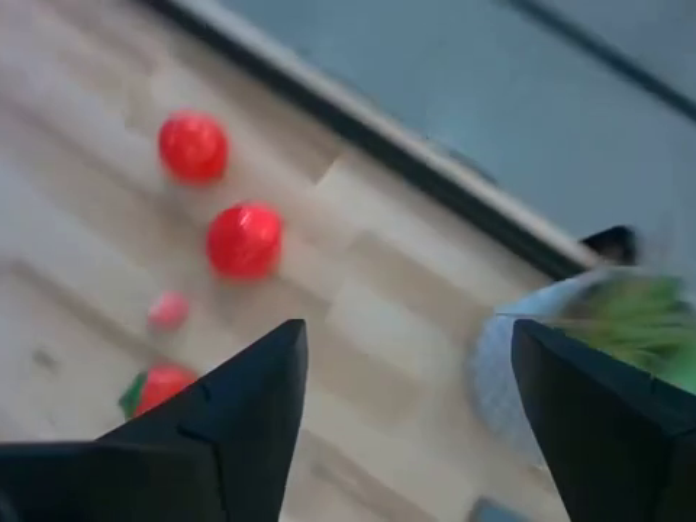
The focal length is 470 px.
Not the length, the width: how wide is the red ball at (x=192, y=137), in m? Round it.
~0.05 m

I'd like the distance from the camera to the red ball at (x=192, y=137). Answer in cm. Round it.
~36 cm

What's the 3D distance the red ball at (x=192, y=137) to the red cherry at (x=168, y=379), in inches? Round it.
~7 in

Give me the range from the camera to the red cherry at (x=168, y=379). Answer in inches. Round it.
~13 in

